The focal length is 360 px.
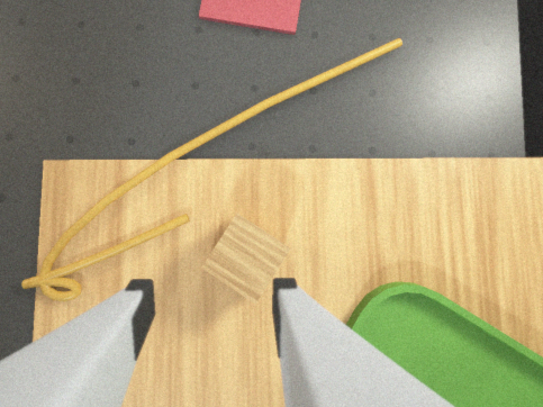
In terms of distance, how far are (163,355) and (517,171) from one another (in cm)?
30.2

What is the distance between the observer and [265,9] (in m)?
0.283

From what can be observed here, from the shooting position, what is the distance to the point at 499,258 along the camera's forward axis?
0.287 m

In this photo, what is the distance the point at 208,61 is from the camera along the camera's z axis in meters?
0.283

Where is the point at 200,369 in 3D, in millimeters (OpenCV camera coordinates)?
(-51, 118, 268)

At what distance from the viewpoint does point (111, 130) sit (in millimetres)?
275

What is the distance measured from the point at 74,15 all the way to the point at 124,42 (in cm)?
4.7

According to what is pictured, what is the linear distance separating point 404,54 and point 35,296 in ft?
1.117

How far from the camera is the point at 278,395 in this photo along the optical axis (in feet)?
0.889

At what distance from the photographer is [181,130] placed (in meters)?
0.278

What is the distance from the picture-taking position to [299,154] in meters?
0.284

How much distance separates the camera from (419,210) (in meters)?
0.285

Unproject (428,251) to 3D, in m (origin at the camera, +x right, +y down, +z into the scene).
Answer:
(0.118, 0.035, 0.283)
